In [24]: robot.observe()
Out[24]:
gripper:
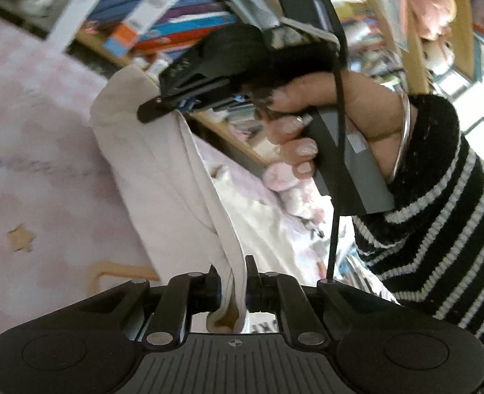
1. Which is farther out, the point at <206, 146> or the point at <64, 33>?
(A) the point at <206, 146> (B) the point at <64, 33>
(A)
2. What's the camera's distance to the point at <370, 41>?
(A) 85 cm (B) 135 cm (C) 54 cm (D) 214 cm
(C)
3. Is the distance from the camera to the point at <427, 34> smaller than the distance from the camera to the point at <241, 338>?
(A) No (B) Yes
(A)
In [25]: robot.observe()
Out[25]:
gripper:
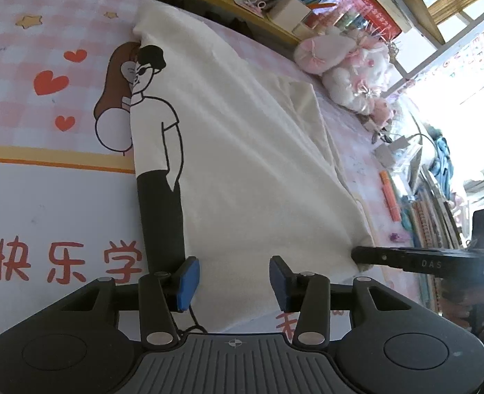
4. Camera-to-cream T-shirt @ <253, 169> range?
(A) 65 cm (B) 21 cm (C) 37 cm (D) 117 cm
(B)
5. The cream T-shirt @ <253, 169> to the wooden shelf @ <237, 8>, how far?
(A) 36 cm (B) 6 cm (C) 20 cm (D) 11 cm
(A)
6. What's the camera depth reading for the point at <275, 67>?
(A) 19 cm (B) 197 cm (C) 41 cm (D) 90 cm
(C)
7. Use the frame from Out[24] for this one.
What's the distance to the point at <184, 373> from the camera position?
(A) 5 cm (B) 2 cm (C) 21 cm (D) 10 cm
(A)
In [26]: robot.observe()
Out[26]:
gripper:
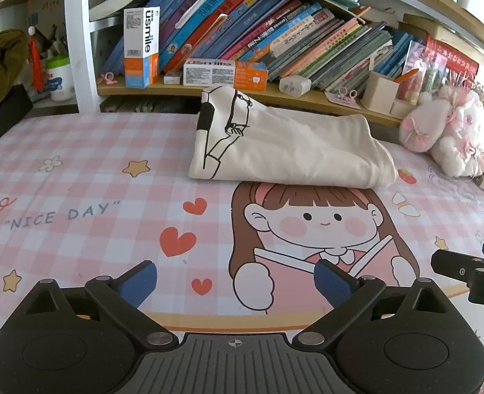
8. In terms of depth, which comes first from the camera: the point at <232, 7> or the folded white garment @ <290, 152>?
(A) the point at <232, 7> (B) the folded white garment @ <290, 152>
(B)
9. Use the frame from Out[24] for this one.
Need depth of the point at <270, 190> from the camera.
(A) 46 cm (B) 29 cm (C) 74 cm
(C)
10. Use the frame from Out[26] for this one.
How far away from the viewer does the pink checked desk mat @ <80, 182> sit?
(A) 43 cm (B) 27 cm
(B)
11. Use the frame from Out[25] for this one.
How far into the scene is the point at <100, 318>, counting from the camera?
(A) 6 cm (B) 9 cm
(A)
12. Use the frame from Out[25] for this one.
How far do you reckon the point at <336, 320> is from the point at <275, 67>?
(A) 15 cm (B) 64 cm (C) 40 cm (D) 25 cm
(C)
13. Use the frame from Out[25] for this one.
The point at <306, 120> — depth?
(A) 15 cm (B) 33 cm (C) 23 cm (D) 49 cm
(B)
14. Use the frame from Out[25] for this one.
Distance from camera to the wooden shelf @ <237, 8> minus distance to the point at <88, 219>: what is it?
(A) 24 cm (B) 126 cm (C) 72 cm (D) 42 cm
(A)
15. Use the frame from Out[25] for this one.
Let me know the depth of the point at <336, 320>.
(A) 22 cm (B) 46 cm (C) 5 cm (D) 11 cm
(A)
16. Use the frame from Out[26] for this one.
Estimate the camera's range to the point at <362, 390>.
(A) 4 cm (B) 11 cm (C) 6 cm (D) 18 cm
(A)
